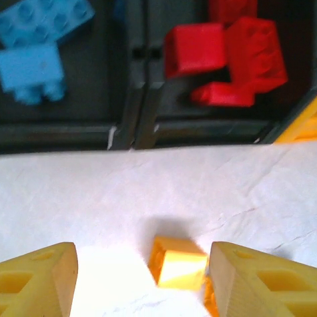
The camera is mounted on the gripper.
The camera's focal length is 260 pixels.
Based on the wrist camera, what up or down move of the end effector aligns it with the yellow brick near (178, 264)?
Down: 9.7 centimeters.

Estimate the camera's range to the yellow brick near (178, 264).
21.1 centimeters.

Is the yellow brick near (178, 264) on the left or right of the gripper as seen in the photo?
Right.

